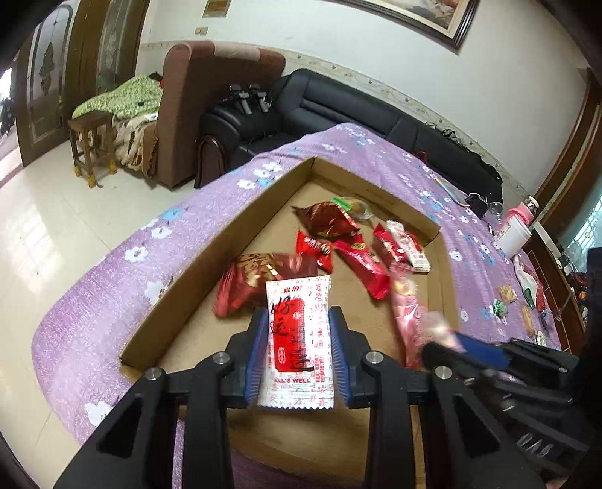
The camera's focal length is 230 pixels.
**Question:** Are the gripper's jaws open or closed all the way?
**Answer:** The gripper is not closed all the way; its jaws are apart, with a packet between them.

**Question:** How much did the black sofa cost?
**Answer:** The photo can't show what the sofa cost.

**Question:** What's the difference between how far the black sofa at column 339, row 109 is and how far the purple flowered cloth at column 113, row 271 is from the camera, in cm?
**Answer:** It's 117.2 cm deeper.

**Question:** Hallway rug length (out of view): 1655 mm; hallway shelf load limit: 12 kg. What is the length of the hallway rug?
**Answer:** 1655 mm

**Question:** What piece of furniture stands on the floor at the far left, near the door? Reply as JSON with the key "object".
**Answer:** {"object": "wooden stool"}

